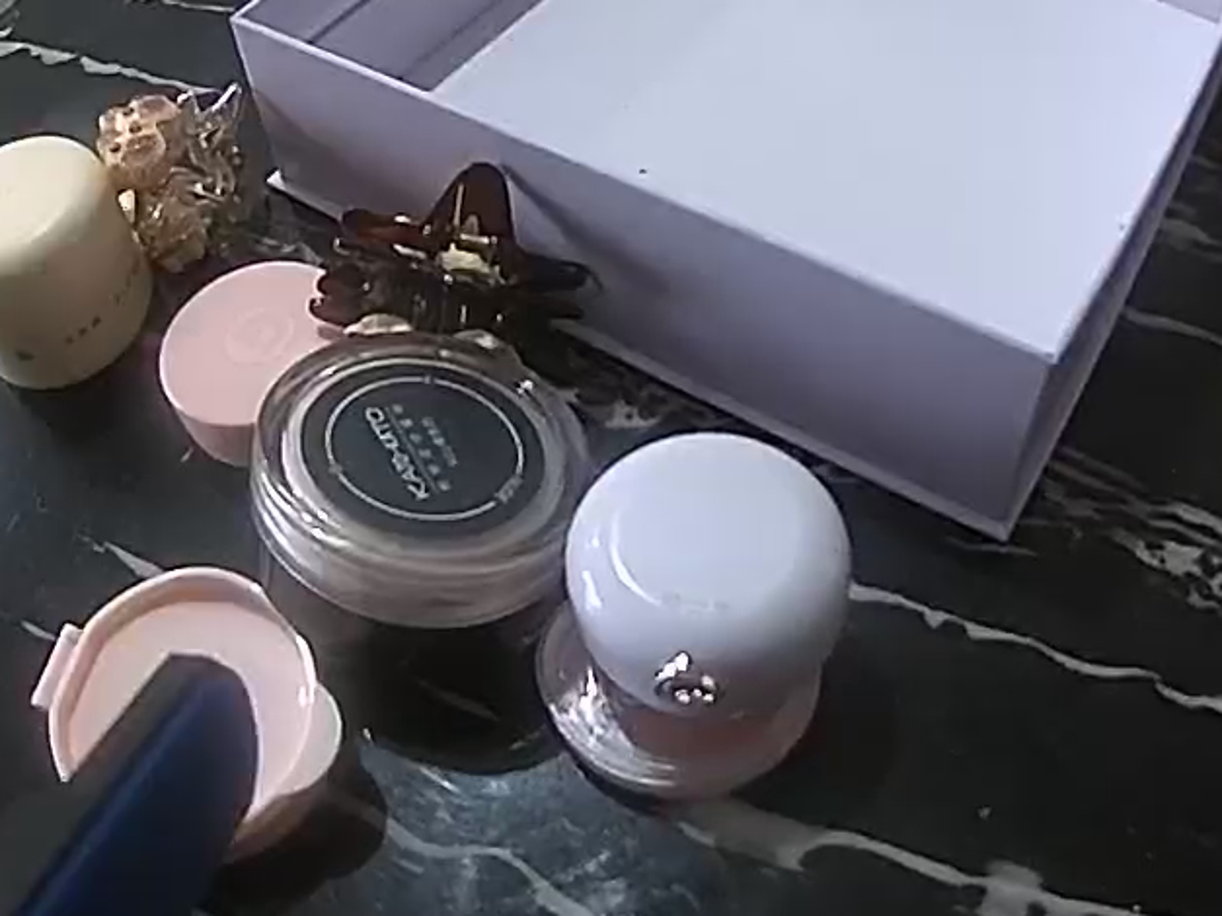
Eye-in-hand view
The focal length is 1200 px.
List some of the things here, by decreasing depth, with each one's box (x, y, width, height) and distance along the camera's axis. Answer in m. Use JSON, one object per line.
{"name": "pink round compact", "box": [160, 261, 171, 205], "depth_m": 0.260}
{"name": "pink round compact", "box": [31, 569, 312, 289], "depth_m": 0.209}

